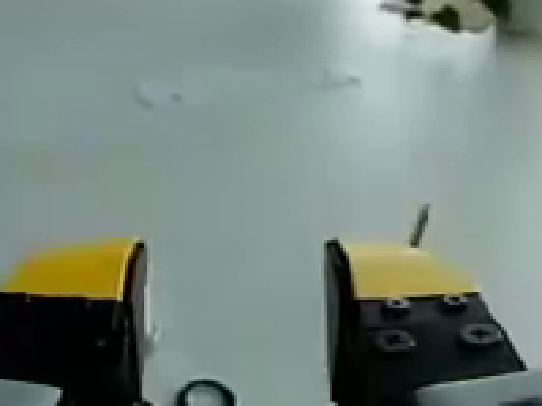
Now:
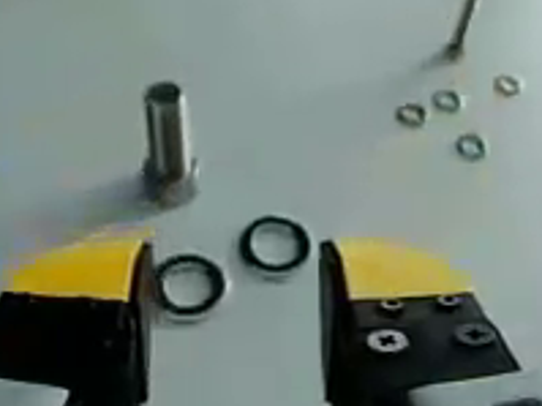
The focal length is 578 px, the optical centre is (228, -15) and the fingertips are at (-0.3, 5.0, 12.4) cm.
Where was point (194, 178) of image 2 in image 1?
[154, 341]
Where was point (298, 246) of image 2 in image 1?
[226, 402]
